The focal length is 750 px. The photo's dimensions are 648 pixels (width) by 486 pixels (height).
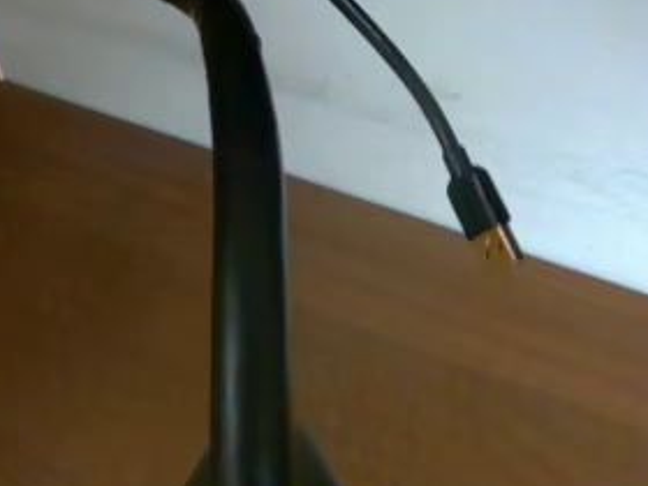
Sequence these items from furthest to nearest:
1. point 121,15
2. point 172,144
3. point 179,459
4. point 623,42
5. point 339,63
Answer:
1. point 172,144
2. point 121,15
3. point 339,63
4. point 179,459
5. point 623,42

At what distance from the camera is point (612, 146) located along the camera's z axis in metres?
0.67

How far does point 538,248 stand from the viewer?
0.80 meters

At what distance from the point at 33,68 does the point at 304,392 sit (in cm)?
50.8

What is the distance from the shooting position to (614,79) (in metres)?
0.62

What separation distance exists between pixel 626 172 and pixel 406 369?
265 mm

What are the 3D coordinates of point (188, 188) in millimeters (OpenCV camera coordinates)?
(-149, -60, 818)

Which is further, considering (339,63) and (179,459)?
(339,63)

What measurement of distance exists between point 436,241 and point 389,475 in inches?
10.19

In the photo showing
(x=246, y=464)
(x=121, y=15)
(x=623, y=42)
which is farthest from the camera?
(x=121, y=15)

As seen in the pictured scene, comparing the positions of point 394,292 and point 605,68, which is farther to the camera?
point 394,292

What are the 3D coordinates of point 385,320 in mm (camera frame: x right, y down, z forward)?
(58, 74, 739)

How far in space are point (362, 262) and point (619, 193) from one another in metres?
0.25

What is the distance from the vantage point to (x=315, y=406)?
0.68 meters

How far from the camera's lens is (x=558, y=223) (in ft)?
2.49

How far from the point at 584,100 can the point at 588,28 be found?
0.231 ft

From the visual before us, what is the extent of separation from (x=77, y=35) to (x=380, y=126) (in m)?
0.35

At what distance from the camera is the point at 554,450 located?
67.7 cm

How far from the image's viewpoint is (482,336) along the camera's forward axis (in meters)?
0.74

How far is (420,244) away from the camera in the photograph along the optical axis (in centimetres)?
80.0

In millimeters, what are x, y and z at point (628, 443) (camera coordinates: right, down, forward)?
(266, 175, 686)

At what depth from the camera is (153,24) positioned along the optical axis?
744 mm

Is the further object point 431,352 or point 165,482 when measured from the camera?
point 431,352
